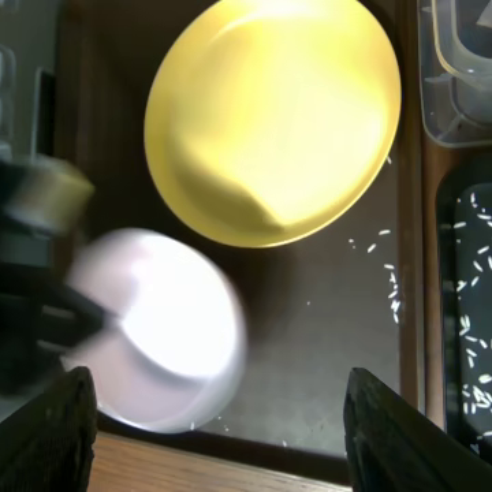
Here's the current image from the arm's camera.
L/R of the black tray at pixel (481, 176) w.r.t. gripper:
right
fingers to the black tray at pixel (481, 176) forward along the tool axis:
7.2 in
